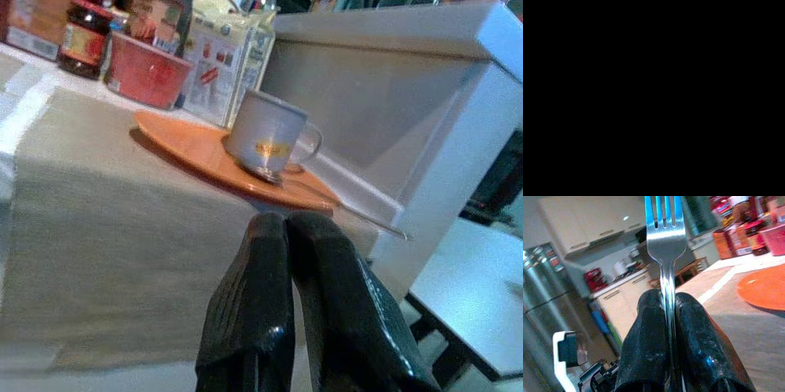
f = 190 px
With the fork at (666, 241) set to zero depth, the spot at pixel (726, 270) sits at 49cm.
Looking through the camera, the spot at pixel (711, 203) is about 73cm away.
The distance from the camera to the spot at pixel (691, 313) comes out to 7cm.
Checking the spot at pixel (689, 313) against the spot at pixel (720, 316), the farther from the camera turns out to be the spot at pixel (720, 316).
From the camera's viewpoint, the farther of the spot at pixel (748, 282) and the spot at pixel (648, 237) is the spot at pixel (748, 282).
